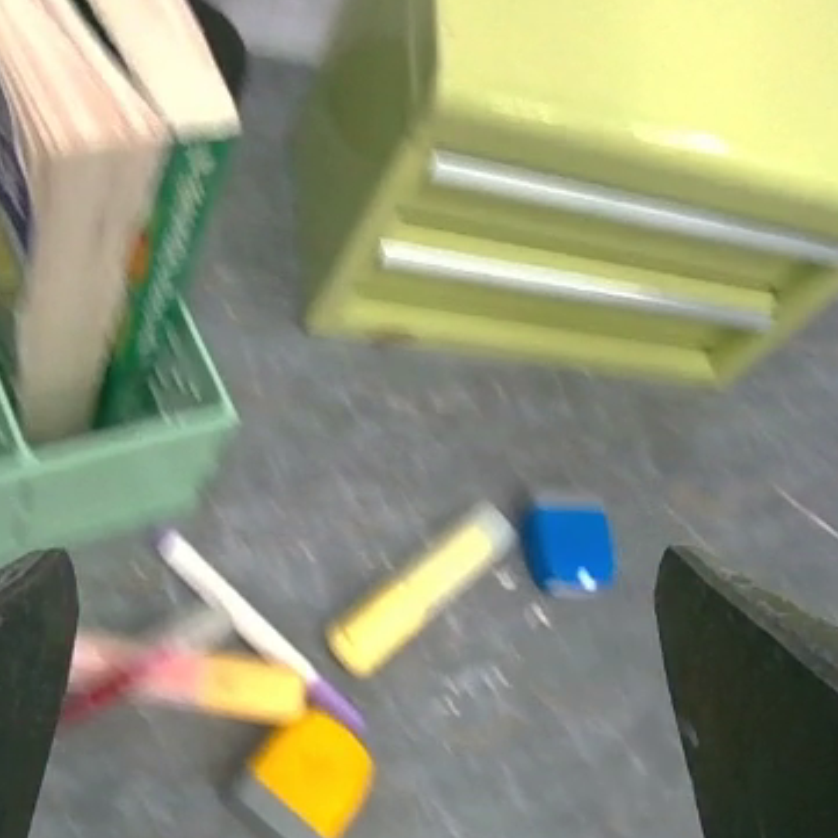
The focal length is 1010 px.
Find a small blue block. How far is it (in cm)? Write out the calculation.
Location: (567, 544)
Edges: (561, 496), (572, 595)
Apparent span = √((572 - 561)² + (595 - 496)²) = 100 px
True span ≈ 5.1 cm
Depth = focal length × true span / apparent span = 1010 × 5.1 / 100 = 51.5 cm
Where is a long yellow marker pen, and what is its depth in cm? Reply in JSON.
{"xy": [419, 586], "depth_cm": 47.4}
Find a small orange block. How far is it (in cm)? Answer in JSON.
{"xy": [305, 778], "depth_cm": 40.5}
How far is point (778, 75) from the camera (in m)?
0.470
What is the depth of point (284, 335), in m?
0.532
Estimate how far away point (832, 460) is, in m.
0.645
